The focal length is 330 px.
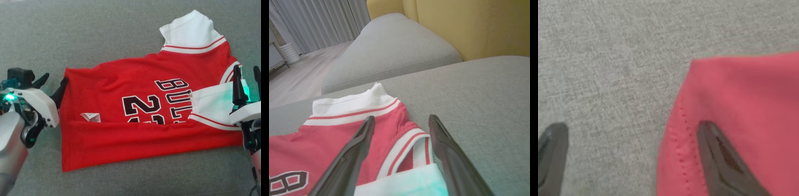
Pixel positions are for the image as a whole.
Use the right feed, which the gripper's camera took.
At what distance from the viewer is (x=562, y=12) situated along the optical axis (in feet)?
0.491

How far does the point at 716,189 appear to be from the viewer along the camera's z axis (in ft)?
0.277

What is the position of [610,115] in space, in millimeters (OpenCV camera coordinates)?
(-23, 7, 127)

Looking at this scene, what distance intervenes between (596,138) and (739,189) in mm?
60

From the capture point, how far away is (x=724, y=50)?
0.515ft

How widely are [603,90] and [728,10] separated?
0.080 metres

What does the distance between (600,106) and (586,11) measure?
0.169 feet

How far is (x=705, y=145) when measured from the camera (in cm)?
9.9

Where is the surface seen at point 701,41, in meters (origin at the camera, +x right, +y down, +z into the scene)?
(0.015, -0.026, 0.157)

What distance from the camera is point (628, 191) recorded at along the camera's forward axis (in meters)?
0.114

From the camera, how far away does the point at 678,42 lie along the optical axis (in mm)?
154

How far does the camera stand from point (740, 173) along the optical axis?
8.4cm

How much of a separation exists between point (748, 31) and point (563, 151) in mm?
112

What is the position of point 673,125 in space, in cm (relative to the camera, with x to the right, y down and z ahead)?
(0.2, 1.1, 12.5)

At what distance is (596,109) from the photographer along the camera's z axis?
12.7cm

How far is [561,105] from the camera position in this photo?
0.411 feet
